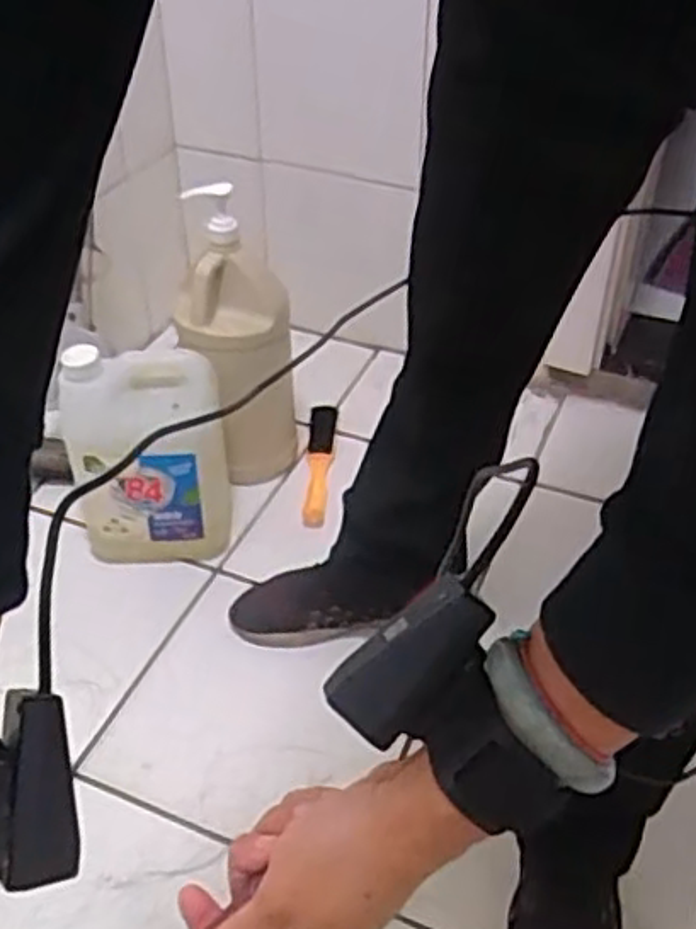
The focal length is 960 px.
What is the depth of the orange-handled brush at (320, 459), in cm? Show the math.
Edges: (325, 405), (313, 528)
True size parallel to the image plane ≈ 16.8 cm
Size in the image = √((325 − 313)² + (528 − 405)²) = 124 px
Depth = focal length × true size ÷ size in the image = 960 × 16.8 ÷ 124 = 130.1 cm
